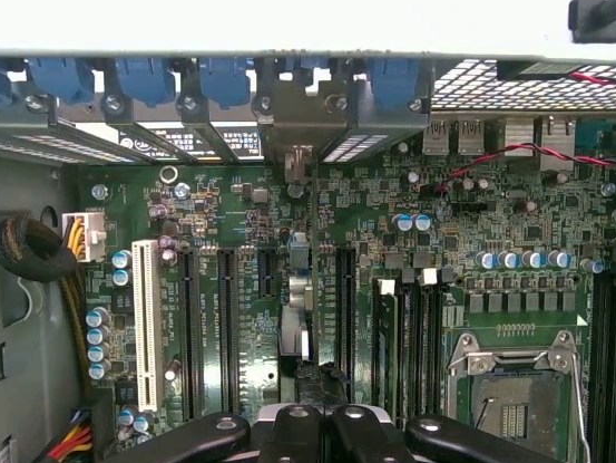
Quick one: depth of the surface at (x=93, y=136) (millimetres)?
142
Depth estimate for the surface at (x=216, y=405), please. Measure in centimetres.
23.1
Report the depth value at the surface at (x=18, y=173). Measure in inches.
7.1
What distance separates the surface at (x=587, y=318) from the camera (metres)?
0.244
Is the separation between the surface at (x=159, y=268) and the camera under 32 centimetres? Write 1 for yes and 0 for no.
1
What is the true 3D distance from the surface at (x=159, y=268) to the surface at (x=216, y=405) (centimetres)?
8.0
